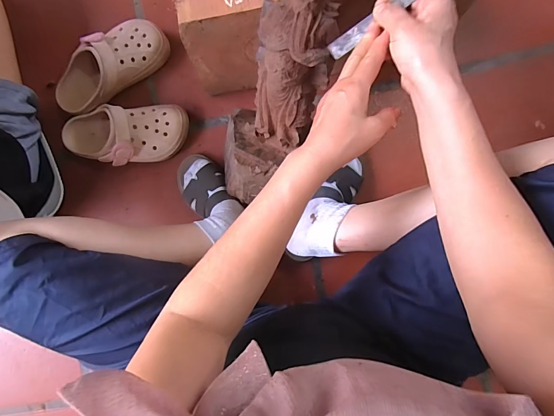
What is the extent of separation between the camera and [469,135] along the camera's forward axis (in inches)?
12.62

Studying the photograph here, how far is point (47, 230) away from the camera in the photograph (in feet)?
1.319

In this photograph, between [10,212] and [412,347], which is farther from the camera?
[10,212]

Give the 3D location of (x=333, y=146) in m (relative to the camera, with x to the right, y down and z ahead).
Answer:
(0.053, -0.060, 0.332)

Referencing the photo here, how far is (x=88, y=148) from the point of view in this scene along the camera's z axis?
0.642 metres

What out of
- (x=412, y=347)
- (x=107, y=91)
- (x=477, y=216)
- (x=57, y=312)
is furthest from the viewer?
(x=107, y=91)

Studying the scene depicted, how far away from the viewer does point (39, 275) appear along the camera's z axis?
14.29 inches

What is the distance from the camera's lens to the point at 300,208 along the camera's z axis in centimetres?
33.6

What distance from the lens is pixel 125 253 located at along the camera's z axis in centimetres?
43.3

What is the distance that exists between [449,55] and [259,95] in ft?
0.781

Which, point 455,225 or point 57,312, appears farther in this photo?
point 57,312

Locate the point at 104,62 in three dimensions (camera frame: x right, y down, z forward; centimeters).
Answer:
(-31.5, -26.4, 57.4)

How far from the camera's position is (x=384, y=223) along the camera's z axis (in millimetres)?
478

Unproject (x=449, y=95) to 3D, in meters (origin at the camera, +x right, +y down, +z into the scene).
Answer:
(0.157, -0.104, 0.327)

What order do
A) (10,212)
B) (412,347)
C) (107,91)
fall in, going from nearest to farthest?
1. (412,347)
2. (10,212)
3. (107,91)

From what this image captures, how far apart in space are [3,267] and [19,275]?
2.1cm

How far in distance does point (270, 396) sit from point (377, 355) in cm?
23.5

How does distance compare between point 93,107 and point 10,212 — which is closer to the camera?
point 10,212

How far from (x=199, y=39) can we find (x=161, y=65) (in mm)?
217

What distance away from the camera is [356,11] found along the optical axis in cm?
46.2

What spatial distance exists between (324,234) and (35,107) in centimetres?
62.5

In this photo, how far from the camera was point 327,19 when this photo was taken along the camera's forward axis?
1.283ft

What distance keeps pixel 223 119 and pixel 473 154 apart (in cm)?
46.3
